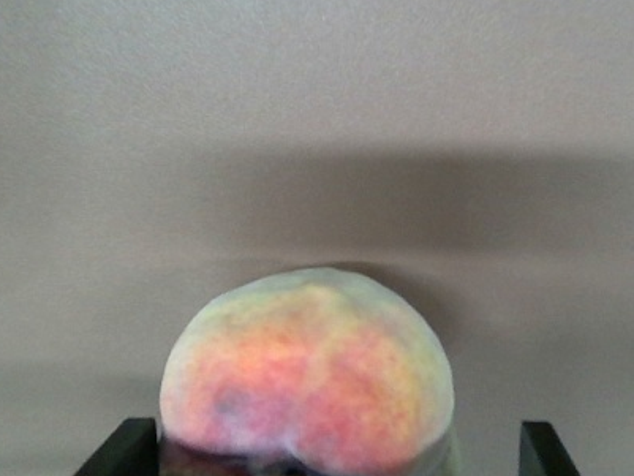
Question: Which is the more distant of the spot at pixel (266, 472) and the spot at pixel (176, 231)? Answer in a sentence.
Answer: Between the spot at pixel (266, 472) and the spot at pixel (176, 231), the greater distance from the camera belongs to the spot at pixel (176, 231).

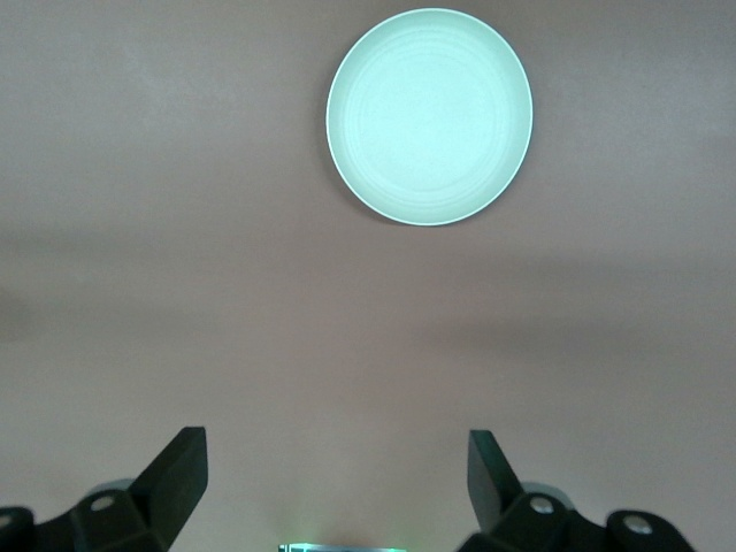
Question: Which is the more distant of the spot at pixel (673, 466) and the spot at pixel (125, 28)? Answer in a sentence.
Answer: Between the spot at pixel (673, 466) and the spot at pixel (125, 28), the greater distance from the camera belongs to the spot at pixel (673, 466).

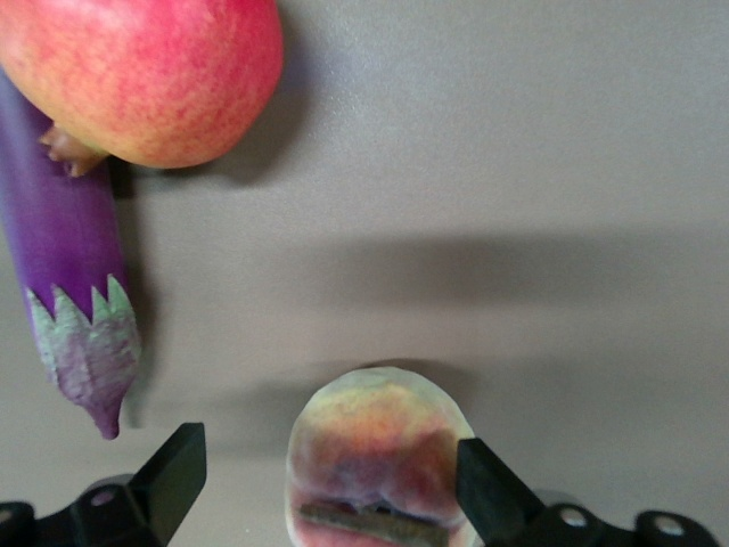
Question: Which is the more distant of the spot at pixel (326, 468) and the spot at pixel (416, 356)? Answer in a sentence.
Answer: Between the spot at pixel (326, 468) and the spot at pixel (416, 356), the greater distance from the camera belongs to the spot at pixel (416, 356).

